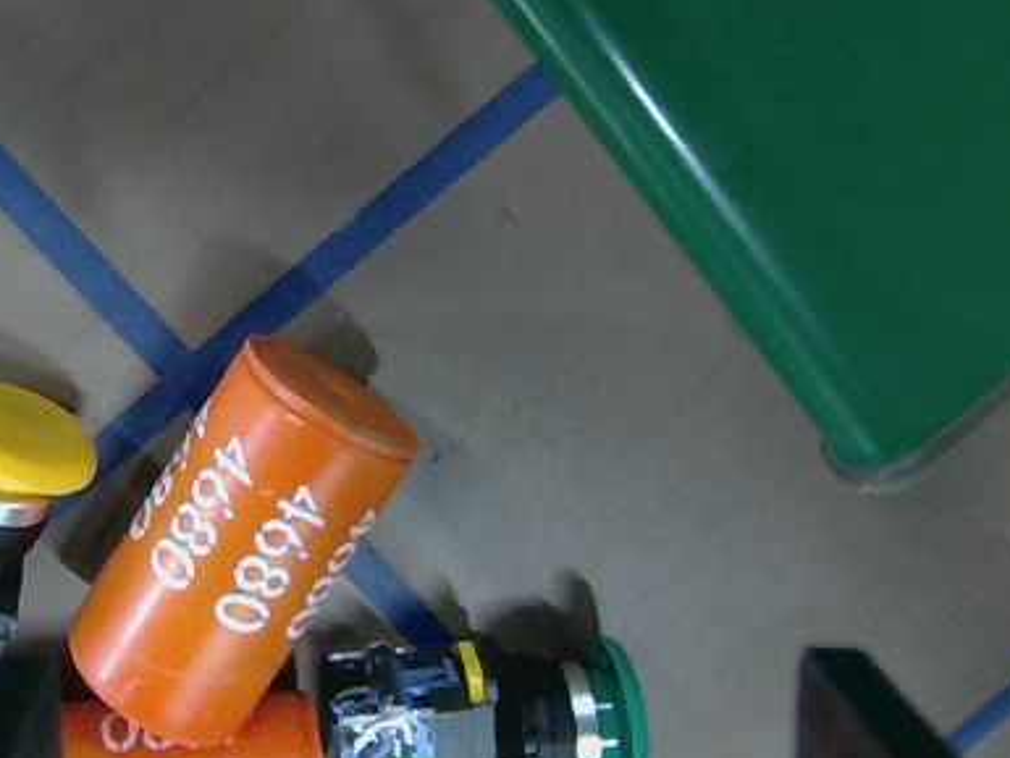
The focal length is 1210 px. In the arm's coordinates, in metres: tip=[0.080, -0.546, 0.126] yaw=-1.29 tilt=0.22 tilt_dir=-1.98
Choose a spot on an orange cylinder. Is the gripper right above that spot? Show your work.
Orange cylinder: pixel (284, 470)
Where the gripper would land: (333, 429)
Error right in the picture ≈ -0.010 m
Error up in the picture ≈ -0.009 m
Picture right, in the arm's axes = (cos(yaw), sin(yaw)) = (cos(-1.29), sin(-1.29)) = (0.277, -0.961)
Picture up, in the arm's axes = (-sin(yaw), cos(yaw)) = (0.961, 0.277)
Move = error right * picture right + error up * picture up = -0.010 * (0.277, -0.961) + (-0.009) * (0.961, 0.277) = (-0.011, 0.007) m
New position = tip + move = (0.080, -0.546) + (-0.011, 0.007) = (0.069, -0.539) m
Distance to move = sqrt((-0.011)^2 + 0.007^2) = 0.013 m
Lined up (within 0.02 m)? 0.013 < 0.02, so yes
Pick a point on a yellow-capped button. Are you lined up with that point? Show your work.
Yellow-capped button: pixel (9, 439)
Where the gripper would land: (333, 429)
Error right in the picture ≈ -0.064 m
Error up in the picture ≈ -0.011 m
Picture right, in the arm's axes = (cos(yaw), sin(yaw)) = (cos(-1.29), sin(-1.29)) = (0.277, -0.961)
Picture up, in the arm's axes = (-sin(yaw), cos(yaw)) = (0.961, 0.277)
Move = error right * picture right + error up * picture up = -0.064 * (0.277, -0.961) + (-0.011) * (0.961, 0.277) = (-0.028, 0.058) m
New position = tip + move = (0.080, -0.546) + (-0.028, 0.058) = (0.052, -0.488) m
Distance to move = sqrt((-0.028)^2 + 0.058^2) = 0.064 m
Lined up (within 0.02 m)? 0.064 >= 0.02, so no
